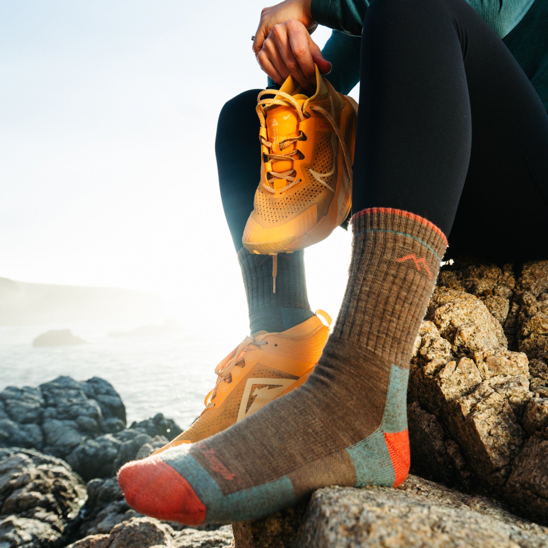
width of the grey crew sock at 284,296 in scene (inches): 3.6
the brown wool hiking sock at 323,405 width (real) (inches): 4.2
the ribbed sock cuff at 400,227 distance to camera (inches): 16.0
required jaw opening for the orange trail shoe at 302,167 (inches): 3.8
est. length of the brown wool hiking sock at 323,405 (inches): 11.6
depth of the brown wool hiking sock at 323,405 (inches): 15.9
